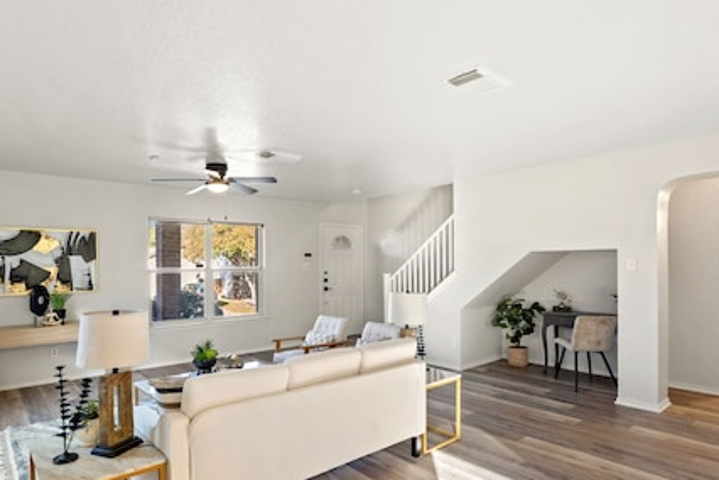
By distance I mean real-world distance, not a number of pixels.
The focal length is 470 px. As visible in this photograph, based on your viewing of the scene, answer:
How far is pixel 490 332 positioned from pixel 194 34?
18.2 feet

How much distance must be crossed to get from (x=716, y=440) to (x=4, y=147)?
6511 millimetres

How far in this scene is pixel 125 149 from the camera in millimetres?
4329

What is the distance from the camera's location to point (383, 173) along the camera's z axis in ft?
18.5

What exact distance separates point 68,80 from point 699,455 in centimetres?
492

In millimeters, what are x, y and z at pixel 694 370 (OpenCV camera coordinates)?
(3583, 1425, 5203)

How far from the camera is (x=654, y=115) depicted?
3.72 m

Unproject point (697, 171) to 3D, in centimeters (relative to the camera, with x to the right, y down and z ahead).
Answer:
(292, -57, 434)

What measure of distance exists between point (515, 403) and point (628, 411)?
3.28 ft

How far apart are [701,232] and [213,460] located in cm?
540

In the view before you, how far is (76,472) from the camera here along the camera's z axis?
6.29 feet

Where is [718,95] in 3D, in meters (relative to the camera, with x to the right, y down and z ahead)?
(2.33, -0.93, 3.32)

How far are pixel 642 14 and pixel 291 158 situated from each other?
303 centimetres

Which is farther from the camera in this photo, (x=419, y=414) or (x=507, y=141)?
(x=507, y=141)

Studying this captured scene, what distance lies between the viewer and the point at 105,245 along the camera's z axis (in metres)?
5.76

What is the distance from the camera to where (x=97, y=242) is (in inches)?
224

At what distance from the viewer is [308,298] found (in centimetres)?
782

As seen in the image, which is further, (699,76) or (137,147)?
(137,147)

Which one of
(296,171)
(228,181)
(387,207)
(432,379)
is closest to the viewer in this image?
(432,379)

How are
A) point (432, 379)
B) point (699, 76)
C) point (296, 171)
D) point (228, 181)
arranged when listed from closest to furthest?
point (699, 76), point (432, 379), point (228, 181), point (296, 171)

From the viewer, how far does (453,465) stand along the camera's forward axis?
3.21m

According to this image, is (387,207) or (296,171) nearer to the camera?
(296,171)

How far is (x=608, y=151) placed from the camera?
15.7 ft
